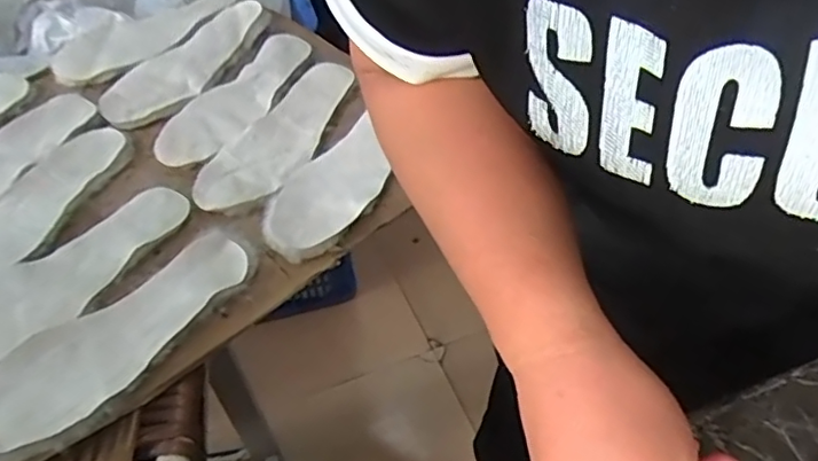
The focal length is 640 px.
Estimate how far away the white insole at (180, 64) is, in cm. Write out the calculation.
Edges: (101, 115), (263, 9)
Physical size ~ 24.3 cm
Size in pixels = sqrt((263 - 101)**2 + (115 - 9)**2) = 194 px
Distance from the camera = focal length * physical size / size in pixels = 640 * 24.3 / 194 = 80.2 cm
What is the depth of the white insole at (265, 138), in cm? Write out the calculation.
Edges: (203, 209), (352, 72)
Physical size ~ 22.8 cm
Size in pixels = sqrt((352 - 203)**2 + (209 - 72)**2) = 202 px
Distance from the camera = focal length * physical size / size in pixels = 640 * 22.8 / 202 = 72.2 cm
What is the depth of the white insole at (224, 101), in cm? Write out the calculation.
Edges: (162, 164), (306, 42)
Physical size ~ 22.4 cm
Size in pixels = sqrt((306 - 162)**2 + (164 - 42)**2) = 189 px
Distance from the camera = focal length * physical size / size in pixels = 640 * 22.4 / 189 = 75.9 cm
